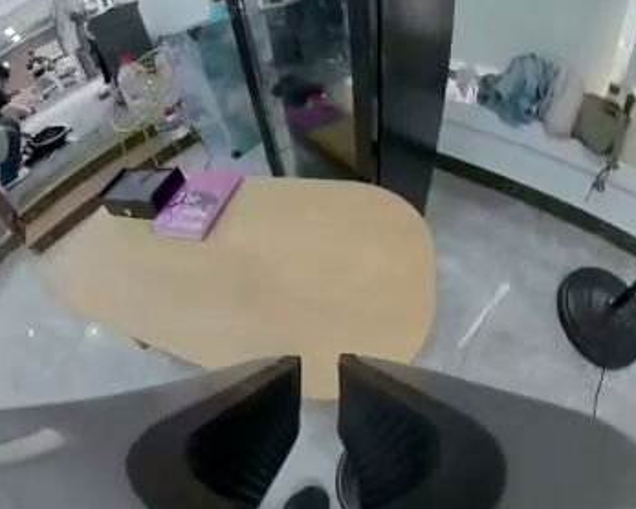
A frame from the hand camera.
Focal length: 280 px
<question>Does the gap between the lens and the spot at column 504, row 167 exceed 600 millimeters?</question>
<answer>yes</answer>
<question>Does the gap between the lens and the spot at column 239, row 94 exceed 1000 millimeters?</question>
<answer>yes</answer>
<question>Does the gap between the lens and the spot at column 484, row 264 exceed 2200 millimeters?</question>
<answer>no</answer>
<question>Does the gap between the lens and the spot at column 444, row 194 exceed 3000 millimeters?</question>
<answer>no</answer>
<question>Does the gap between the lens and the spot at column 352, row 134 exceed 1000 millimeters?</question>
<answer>no</answer>
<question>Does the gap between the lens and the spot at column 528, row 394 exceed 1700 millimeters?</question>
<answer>no</answer>
